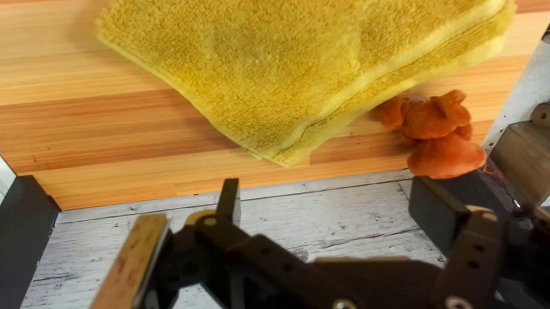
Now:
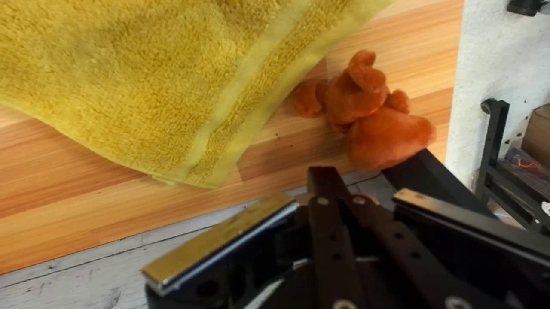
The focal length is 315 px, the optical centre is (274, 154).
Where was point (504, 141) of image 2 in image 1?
hidden
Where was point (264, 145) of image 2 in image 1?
[338, 140]
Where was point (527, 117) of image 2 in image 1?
[501, 130]
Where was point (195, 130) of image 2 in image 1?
[300, 123]
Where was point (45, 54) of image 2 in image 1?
[211, 45]
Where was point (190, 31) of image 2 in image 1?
[338, 52]
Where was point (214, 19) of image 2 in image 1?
[355, 44]
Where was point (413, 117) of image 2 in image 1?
[473, 145]
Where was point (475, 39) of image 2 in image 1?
hidden
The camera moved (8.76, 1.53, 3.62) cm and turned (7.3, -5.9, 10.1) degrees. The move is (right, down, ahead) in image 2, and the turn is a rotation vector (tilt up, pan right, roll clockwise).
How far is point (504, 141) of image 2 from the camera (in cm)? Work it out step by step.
In image 1: hidden, so can't triangulate
Depth by eye ~ 96.5 cm
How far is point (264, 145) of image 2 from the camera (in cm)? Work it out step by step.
In image 1: (338, 140)
Lens distortion: small
With the camera's turn undone = (338, 140) rotated by (-7.3, 5.9, -10.1) degrees = (373, 166)
Disparity in x = 373 - 264 = 109 px
Pixels from centre = 373 - 274 = 99 px
Depth = (focal length * move right - pixels from centre * move ahead) / disparity = (315 * 8.76 - 99 * 3.62) / 109 = (2759.4 - 358.38) / 109 = 2401.02 / 109 = 22.0 cm
